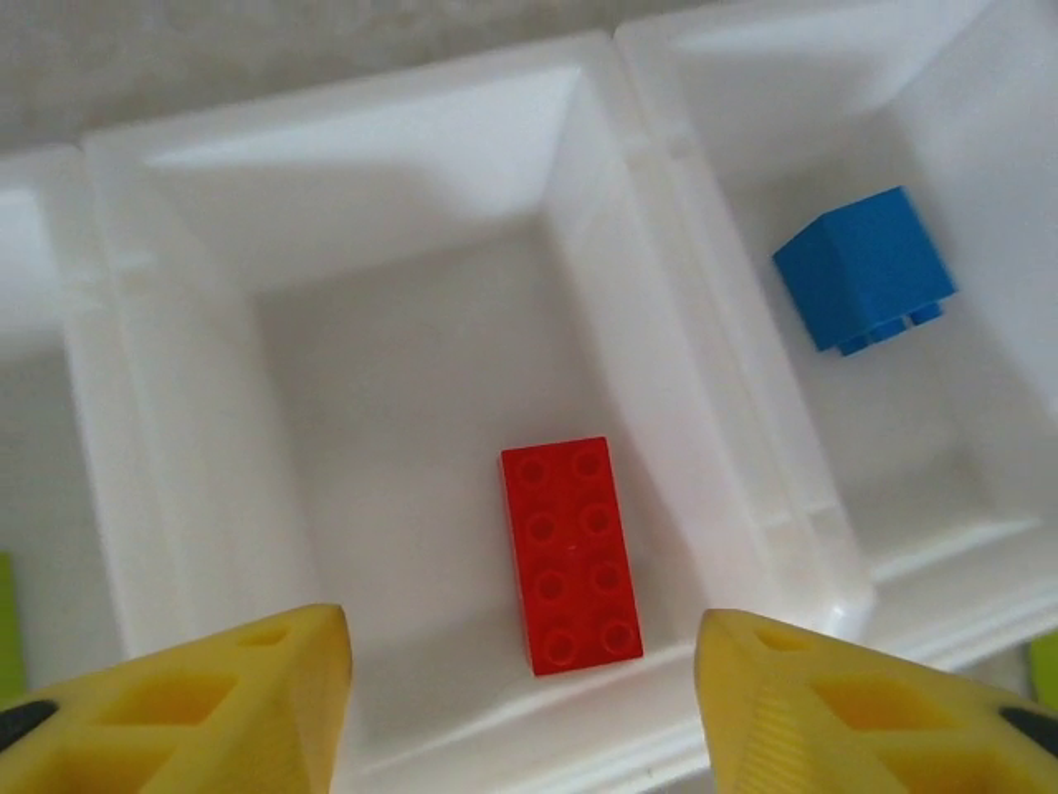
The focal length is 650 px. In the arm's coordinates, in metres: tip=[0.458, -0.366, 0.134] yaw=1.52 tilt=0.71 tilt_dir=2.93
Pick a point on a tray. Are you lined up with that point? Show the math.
Tray: at (349, 113)
Spot straight below the gripper: (474, 600)
Offset right in the image ≈ -0.035 m
Offset up in the image ≈ 0.107 m
Image right, in the arm's axes = (cos(yaw), sin(yaw)) = (cos(1.52), sin(1.52)) = (0.051, 0.999)
Image up, in the arm's axes = (-sin(yaw), cos(yaw)) = (-0.999, 0.051)
Move = offset right × image right + offset up × image up = -0.035 × (0.051, 0.999) + 0.107 × (-0.999, 0.051) = (-0.109, -0.030) m
Target = tip + move = (0.458, -0.366) + (-0.109, -0.030) = (0.349, -0.396) m
Distance to move = √((-0.109)² + (-0.030)²) = 0.113 m
Lined up (within 0.02 m)? 0.113 ≥ 0.02, so no
